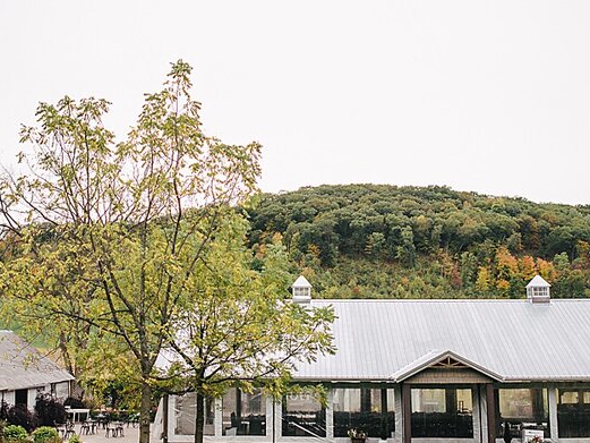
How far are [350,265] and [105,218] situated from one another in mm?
57906

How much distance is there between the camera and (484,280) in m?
66.7

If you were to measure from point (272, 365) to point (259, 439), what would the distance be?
992 cm

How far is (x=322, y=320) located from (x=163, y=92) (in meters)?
6.52

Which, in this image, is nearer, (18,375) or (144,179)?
(144,179)

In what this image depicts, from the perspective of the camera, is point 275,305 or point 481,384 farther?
point 481,384

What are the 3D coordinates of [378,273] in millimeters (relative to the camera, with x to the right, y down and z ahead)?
(7107, 4407, 74051)

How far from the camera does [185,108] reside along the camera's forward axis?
62.5ft

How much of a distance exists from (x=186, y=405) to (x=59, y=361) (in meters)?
22.1

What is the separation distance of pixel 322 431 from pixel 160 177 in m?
14.3

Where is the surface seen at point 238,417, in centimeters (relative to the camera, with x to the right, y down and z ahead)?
(-197, 672, 3000)

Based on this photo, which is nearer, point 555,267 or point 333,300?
point 333,300

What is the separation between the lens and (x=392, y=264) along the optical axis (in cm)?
7880

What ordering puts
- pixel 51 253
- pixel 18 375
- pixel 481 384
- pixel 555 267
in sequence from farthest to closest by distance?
pixel 555 267 > pixel 18 375 > pixel 481 384 > pixel 51 253

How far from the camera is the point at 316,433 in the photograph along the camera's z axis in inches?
1176

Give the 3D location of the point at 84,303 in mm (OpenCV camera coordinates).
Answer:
(-4828, 1866, 19604)

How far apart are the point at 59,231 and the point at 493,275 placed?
54.1 m

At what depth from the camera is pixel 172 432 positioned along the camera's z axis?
29964mm

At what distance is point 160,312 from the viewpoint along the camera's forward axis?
19278 mm

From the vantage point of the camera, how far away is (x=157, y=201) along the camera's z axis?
1913cm

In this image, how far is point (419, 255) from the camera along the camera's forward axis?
266 ft

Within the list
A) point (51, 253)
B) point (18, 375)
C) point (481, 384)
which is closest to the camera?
point (51, 253)

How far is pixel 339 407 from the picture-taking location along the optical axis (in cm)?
2996
